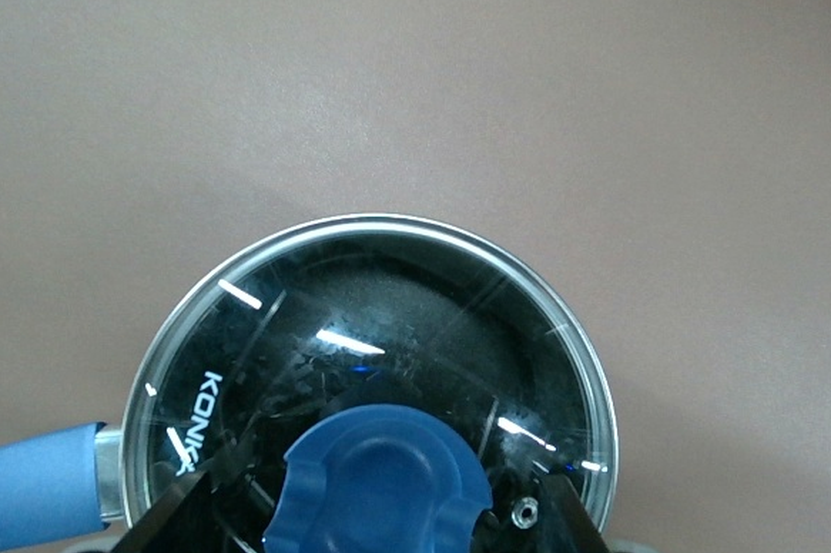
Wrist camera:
**With a dark bar growing down from the image's top, would the lid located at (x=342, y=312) stay uncovered longer than the blue knob?**
No

**In pixel coordinates with the origin at the top-left and y increasing downward, which has the larger y value: the lid or the blue knob?**
The blue knob

